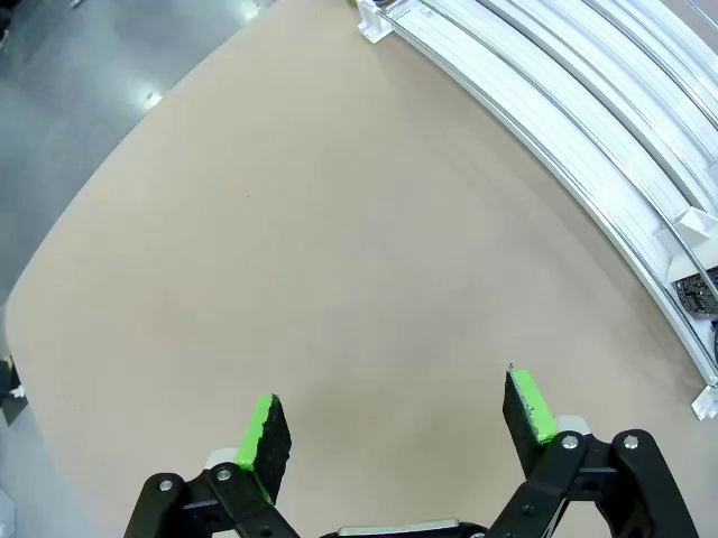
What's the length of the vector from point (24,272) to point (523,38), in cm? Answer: 51.8 cm.
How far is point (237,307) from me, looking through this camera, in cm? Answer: 27.1 cm.
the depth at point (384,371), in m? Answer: 0.249 m.
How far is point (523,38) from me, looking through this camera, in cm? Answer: 24.2 cm.
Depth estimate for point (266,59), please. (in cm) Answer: 28.7 cm.
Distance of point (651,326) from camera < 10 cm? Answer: No.
